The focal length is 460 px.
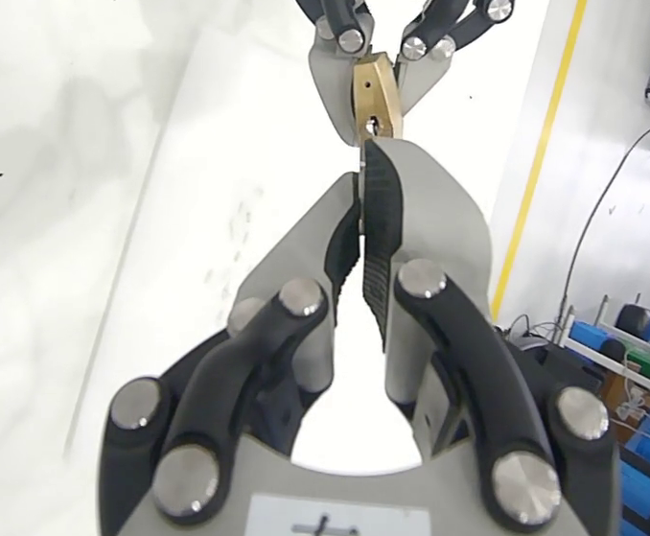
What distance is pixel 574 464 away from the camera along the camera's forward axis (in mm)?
75

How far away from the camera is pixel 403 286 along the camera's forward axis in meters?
0.09

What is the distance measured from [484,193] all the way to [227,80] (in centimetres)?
33.9

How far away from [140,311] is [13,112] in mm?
144

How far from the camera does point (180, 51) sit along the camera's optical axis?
0.25m

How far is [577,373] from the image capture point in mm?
2275

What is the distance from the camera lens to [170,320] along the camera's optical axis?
324 millimetres

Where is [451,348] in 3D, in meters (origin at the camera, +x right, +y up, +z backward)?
(0.023, -0.014, -0.083)

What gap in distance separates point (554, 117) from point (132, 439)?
2.41m

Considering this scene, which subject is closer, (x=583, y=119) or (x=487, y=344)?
(x=487, y=344)

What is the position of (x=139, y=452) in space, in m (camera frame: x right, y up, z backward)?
(-0.030, -0.030, -0.080)

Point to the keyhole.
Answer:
(370, 130)

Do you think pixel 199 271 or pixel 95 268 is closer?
pixel 95 268

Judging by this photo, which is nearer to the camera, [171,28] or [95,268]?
[171,28]

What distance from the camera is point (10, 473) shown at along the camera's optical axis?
30.8 centimetres

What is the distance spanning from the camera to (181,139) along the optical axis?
275mm

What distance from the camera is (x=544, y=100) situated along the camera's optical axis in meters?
1.95

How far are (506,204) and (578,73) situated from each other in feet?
2.57
